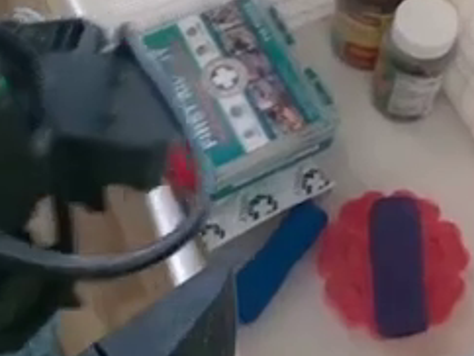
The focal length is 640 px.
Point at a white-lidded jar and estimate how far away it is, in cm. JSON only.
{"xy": [418, 49], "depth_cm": 49.7}
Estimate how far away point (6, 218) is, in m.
0.189
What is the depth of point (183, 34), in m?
0.509
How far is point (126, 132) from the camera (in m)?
0.258
